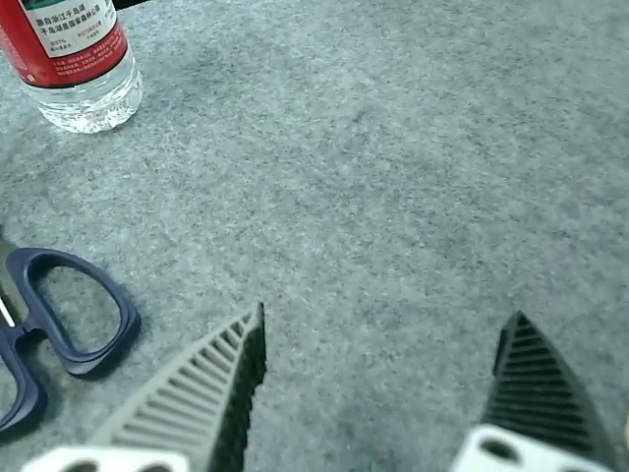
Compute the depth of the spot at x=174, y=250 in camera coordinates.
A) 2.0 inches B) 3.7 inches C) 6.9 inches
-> C
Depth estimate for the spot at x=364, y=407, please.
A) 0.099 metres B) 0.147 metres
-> B
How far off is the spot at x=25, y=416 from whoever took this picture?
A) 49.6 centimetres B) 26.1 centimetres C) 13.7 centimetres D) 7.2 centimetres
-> C
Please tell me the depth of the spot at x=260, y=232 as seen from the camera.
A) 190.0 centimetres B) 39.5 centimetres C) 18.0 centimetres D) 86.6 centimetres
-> C
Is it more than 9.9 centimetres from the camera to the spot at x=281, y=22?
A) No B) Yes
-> B
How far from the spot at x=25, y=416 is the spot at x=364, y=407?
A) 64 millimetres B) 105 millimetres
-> B
